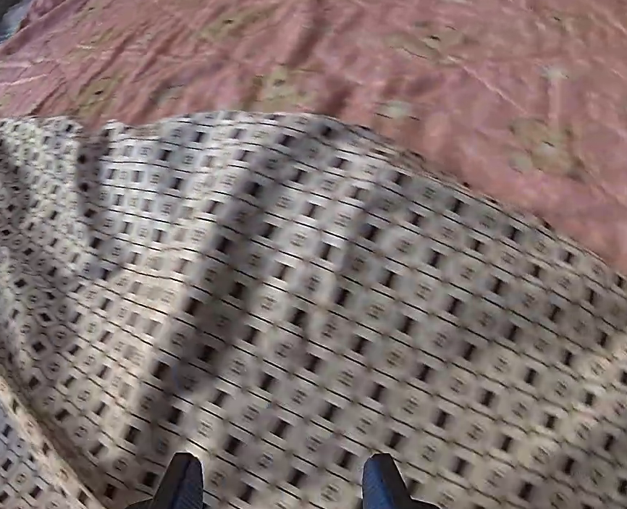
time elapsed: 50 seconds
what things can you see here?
a patterned pale cloth, a pink floral cloth and the two dark tips of a gripper.
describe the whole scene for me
a pale cloth with a repeating pattern of dark squares and thin lines lies in soft folds over a pink cloth with a faded floral print. two dark gripper tips poke in at the bottom edge. light and shadow fall across the folds.
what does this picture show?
it shows a gripper's view of a pale, dark-patterned cloth spread over a pink floral one.
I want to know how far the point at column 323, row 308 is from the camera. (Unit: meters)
0.171
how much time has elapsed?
50 seconds
